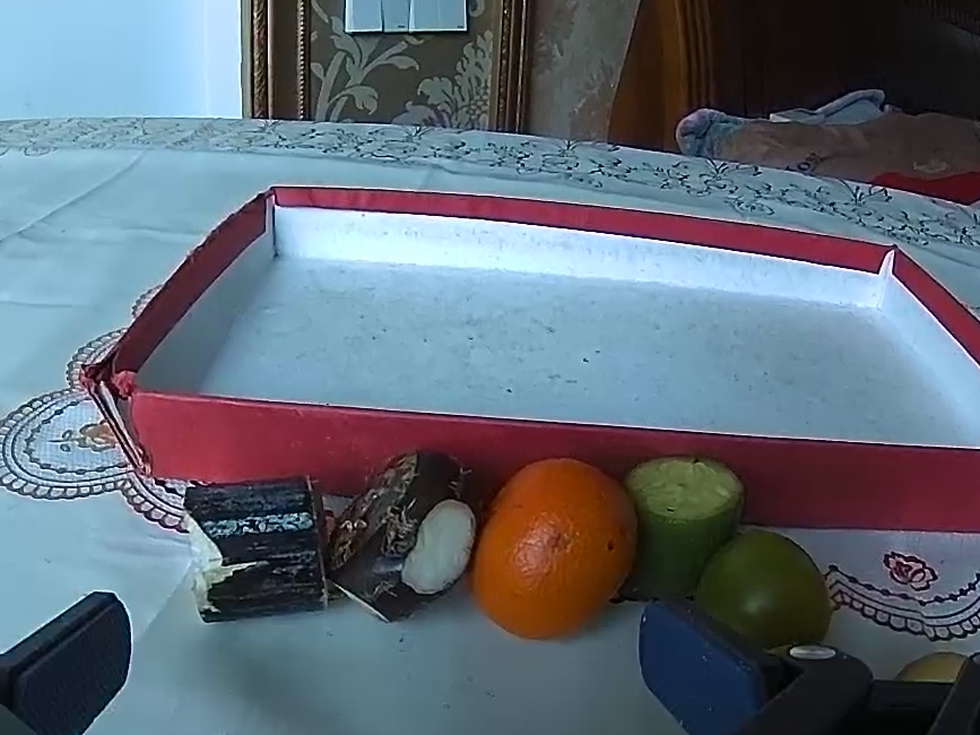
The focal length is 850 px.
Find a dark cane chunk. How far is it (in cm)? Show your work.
Position in the image: (261, 563)
Opposite edges: (252, 483), (260, 615)
Apparent size = √((260 - 252)² + (615 - 483)²) = 132 px
True size ≈ 3.1 cm
Distance from the camera = focal length · true size / apparent size = 850 · 3.1 / 132 = 20.0 cm
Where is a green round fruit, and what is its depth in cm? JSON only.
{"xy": [764, 591], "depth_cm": 17.6}
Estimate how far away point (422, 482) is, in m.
0.194
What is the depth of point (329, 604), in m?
0.208
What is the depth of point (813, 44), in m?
1.346
